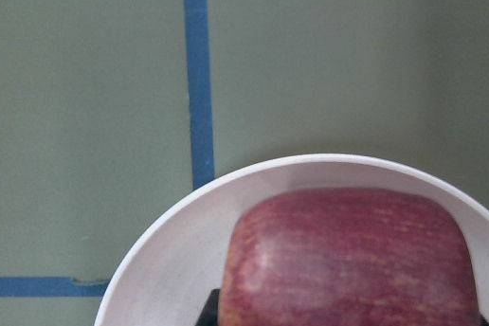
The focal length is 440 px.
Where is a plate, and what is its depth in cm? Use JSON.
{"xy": [164, 280], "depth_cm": 19.2}
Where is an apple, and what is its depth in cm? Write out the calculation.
Position in the image: (349, 317)
Edge pixels: (219, 309), (478, 309)
Apparent size = 478 - 219 = 259 px
True size ≈ 6.8 cm
Depth = focal length · true size / apparent size = 440 · 6.8 / 259 = 11.6 cm
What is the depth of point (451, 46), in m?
0.190
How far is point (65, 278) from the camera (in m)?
0.208
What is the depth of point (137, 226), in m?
0.204
